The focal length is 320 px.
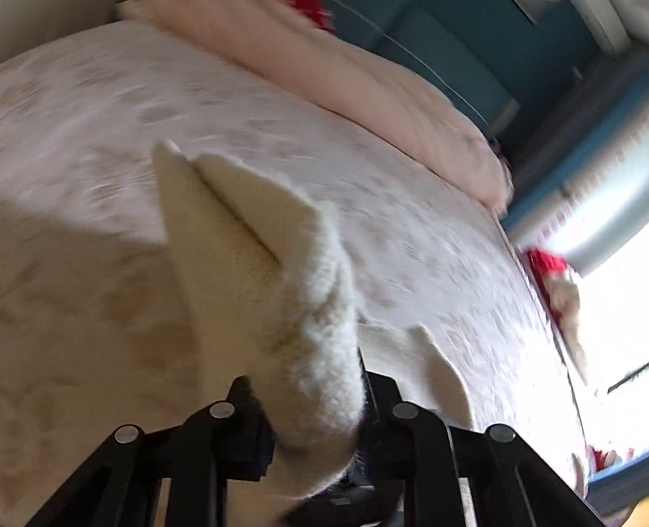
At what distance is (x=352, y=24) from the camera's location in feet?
4.559

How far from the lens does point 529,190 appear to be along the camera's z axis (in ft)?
5.867

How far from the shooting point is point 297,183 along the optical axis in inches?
21.45

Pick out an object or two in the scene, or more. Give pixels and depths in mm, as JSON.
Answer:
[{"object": "patterned bedspread", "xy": [54, 266], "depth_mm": 213}]

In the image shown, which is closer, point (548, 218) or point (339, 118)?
point (339, 118)

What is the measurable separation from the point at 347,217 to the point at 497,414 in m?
0.466

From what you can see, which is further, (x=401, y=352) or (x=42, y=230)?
(x=401, y=352)

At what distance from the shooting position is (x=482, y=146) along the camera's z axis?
4.738 feet

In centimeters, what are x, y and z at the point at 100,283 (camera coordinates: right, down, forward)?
(-20.0, 1.8, 23.7)

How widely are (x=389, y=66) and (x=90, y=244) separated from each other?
1.397 metres

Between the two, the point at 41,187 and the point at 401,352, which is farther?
the point at 401,352

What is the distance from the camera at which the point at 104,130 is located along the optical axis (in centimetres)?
33.9

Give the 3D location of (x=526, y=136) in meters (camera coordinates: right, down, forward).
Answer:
(1.494, -0.931, 1.895)

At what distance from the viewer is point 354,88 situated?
3.021 ft

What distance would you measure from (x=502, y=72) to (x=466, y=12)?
46.3 centimetres

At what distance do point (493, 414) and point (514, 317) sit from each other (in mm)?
463

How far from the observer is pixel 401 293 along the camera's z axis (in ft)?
1.722

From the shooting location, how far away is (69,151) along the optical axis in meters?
0.284
